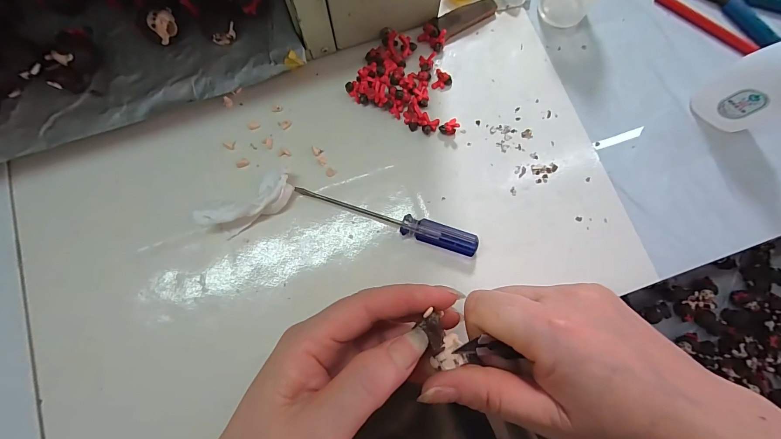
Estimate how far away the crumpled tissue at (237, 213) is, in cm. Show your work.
Edges: (195, 223), (288, 176)
Physical size across the line of sight ≈ 6.9 cm
Size in pixels = sqrt((288 - 195)^2 + (223 - 176)^2) = 104 px
Focal length ≈ 350 px
Depth = focal length * physical size / size in pixels = 350 * 6.9 / 104 = 23.2 cm
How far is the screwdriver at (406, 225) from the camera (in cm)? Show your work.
Edges: (295, 187), (477, 248)
Physical size across the line of sight ≈ 12.8 cm
Size in pixels = sqrt((477 - 295)^2 + (248 - 187)^2) = 192 px
Depth = focal length * physical size / size in pixels = 350 * 12.8 / 192 = 23.3 cm
